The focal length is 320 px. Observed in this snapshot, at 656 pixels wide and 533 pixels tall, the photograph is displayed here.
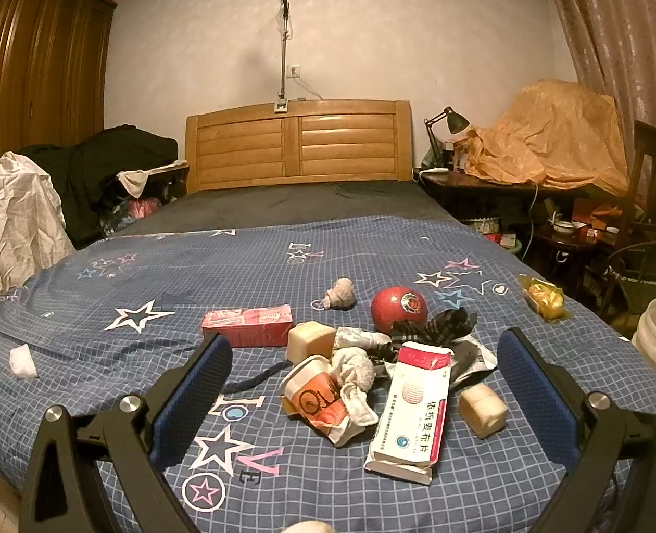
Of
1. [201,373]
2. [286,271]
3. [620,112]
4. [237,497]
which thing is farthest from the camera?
[620,112]

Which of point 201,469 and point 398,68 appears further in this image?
point 398,68

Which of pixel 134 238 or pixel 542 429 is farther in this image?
pixel 134 238

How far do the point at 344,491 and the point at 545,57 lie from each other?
263.7 cm

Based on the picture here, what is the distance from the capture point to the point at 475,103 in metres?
1.75

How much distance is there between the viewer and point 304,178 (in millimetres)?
1916

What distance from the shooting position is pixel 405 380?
0.887 ft

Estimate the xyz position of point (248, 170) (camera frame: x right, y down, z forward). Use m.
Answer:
(-0.514, -0.594, 1.914)

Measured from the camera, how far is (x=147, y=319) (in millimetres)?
493

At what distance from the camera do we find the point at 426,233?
88.5 cm

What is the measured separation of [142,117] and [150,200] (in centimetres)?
82.1

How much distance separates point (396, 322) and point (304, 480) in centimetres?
21.5

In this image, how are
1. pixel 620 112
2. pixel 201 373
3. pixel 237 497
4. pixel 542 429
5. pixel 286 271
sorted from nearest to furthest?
1. pixel 542 429
2. pixel 201 373
3. pixel 237 497
4. pixel 286 271
5. pixel 620 112

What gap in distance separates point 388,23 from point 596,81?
1.40 metres

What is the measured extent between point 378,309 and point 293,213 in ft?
3.03

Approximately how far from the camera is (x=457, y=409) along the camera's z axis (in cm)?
28.4

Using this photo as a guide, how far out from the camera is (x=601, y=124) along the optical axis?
3.558 ft

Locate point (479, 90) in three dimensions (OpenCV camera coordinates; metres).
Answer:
(0.984, -1.168, 1.717)

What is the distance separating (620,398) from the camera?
0.722 ft

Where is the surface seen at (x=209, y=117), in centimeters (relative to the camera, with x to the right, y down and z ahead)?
(-80.9, -95.1, 183.9)

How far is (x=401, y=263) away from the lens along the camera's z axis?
2.251 feet

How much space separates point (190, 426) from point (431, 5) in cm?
238.4

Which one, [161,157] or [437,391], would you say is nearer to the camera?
[437,391]
